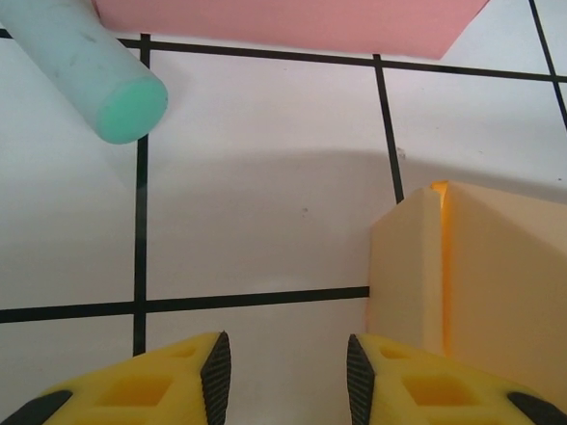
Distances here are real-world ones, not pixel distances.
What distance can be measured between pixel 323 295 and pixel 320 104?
3.07 inches

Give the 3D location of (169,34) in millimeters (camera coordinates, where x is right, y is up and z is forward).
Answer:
(-45, 71, 151)

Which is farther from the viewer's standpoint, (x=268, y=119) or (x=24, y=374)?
(x=268, y=119)

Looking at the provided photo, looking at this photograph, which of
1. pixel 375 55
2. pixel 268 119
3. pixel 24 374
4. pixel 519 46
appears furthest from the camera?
pixel 519 46

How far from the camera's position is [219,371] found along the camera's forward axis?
3.30 inches

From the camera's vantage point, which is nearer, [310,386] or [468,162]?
[310,386]

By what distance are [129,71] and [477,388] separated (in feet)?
0.374

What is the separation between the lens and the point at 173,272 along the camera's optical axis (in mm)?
129

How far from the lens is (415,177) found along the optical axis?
0.525 feet

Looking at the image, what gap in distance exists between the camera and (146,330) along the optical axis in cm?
12.2

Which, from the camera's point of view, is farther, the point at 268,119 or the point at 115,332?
the point at 268,119

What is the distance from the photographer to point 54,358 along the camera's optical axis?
0.375 feet

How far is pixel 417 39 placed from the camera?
165 millimetres

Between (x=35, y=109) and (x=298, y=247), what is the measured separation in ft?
0.345

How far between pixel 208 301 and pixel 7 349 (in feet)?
0.198

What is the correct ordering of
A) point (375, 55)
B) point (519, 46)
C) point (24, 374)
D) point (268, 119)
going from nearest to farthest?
point (24, 374), point (268, 119), point (375, 55), point (519, 46)

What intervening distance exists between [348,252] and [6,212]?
11.7 centimetres

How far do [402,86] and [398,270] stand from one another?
0.295 ft

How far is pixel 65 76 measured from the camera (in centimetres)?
11.0

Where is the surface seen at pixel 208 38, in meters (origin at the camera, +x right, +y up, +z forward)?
(-0.030, 0.071, 0.155)

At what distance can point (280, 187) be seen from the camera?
0.145 m

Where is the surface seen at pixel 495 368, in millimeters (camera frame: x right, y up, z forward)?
(50, -37, 89)

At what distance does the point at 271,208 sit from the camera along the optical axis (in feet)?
0.467
